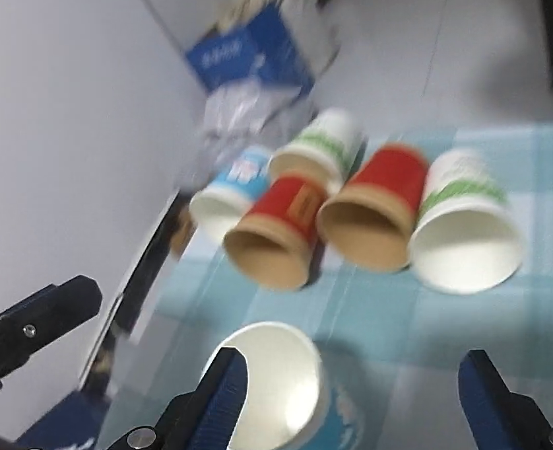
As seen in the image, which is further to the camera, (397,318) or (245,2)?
(245,2)

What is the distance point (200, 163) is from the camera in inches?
49.58

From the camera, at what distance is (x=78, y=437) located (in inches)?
28.73

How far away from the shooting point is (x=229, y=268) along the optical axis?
38.7 centimetres

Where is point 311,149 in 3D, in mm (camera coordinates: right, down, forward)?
(29, -65, 345)

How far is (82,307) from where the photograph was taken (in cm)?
15.9

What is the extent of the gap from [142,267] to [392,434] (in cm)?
105.1

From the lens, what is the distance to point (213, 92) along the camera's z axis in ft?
4.333

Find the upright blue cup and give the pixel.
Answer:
(292, 392)

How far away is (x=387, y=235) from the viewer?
0.315 m

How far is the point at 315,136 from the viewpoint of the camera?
14.23 inches

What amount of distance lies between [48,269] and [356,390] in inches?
37.21

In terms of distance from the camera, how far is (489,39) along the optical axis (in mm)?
1156

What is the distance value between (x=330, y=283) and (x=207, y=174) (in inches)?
36.75

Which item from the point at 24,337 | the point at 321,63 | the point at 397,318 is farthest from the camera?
the point at 321,63

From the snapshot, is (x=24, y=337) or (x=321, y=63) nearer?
(x=24, y=337)

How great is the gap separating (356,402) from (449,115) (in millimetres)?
955

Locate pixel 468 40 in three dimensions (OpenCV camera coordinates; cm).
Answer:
(63.8, -66.1, 120.7)
